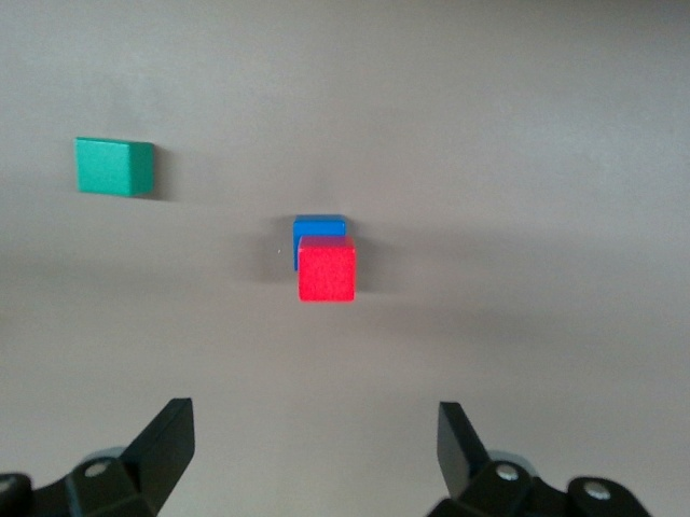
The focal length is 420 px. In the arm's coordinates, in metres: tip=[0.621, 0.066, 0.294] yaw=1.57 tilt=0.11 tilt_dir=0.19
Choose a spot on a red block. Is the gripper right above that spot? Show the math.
Red block: at (327, 259)
Going straight down, the gripper lands at: (327, 282)
Gap right in the picture ≈ 0.000 m
Gap up in the picture ≈ 0.020 m
Picture right, in the arm's axes = (cos(yaw), sin(yaw)) = (cos(1.57), sin(1.57)) = (0.001, 1.000)
Picture up, in the arm's axes = (-sin(yaw), cos(yaw)) = (-1.000, 0.001)
Move = gap right × picture right + gap up × picture up = 0.000 × (0.001, 1.000) + 0.020 × (-1.000, 0.001) = (-0.020, 0.000) m
New position = tip + move = (0.621, 0.066) + (-0.020, 0.000) = (0.601, 0.066) m
Length of the move = √((-0.020)² + 0.000²) = 0.02000 m
Lined up (within 0.02 m)? 0.02000 ≥ 0.02, so no
